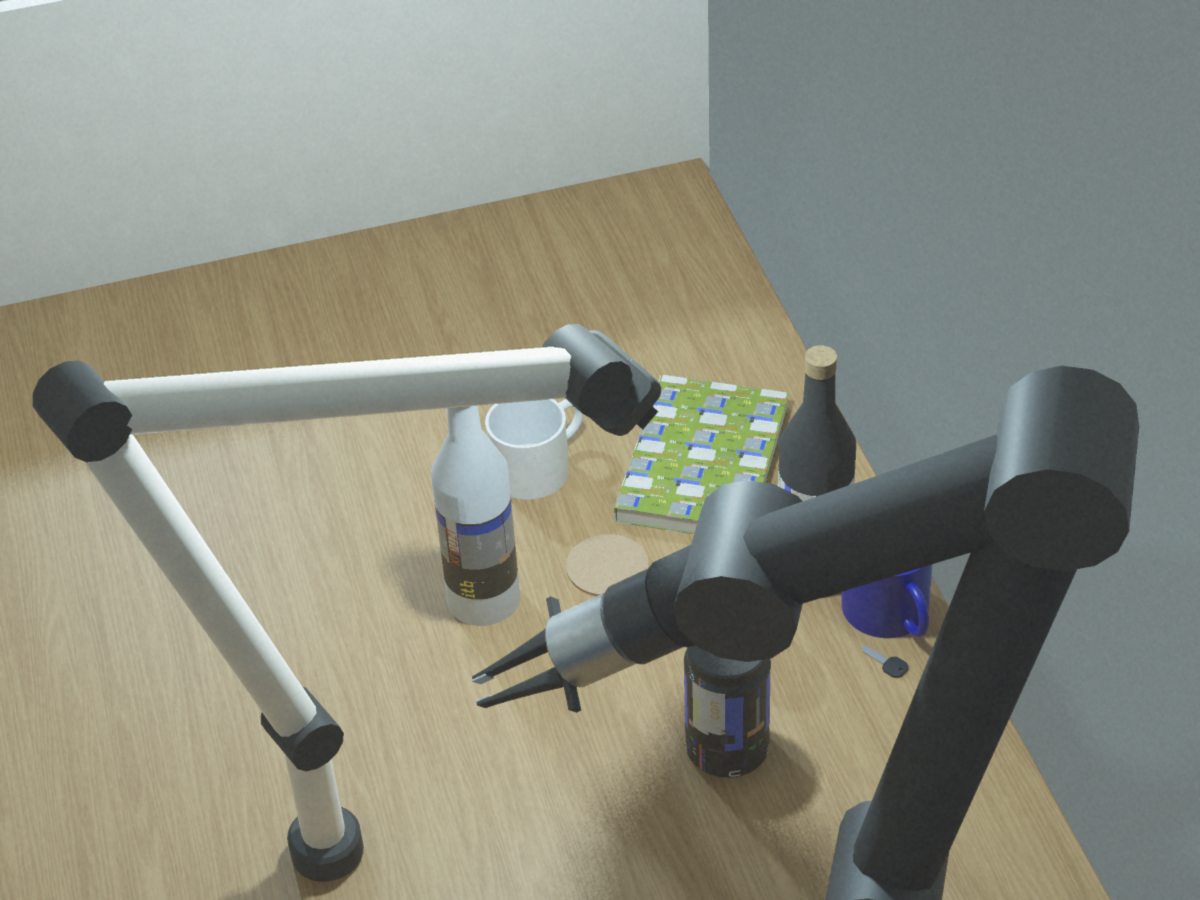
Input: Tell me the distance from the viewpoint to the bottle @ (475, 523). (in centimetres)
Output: 224 centimetres
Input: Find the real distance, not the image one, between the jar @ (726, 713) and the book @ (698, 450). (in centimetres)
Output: 44 centimetres
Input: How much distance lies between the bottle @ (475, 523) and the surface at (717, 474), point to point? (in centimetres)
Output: 33 centimetres
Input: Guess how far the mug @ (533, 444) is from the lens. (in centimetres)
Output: 252 centimetres
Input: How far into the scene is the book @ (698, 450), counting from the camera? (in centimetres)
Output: 248 centimetres
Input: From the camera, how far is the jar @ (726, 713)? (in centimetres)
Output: 211 centimetres
